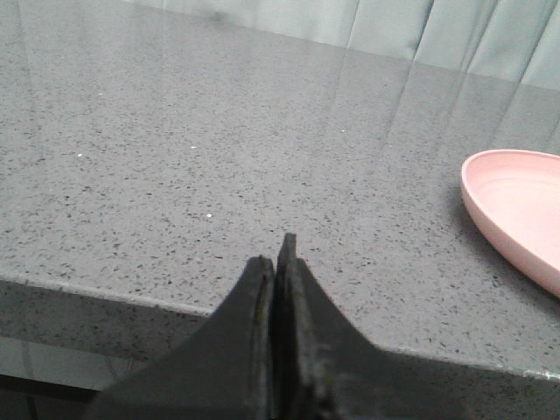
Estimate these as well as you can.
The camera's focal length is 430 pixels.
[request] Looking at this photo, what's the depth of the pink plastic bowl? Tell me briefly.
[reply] 0.327 m or so.
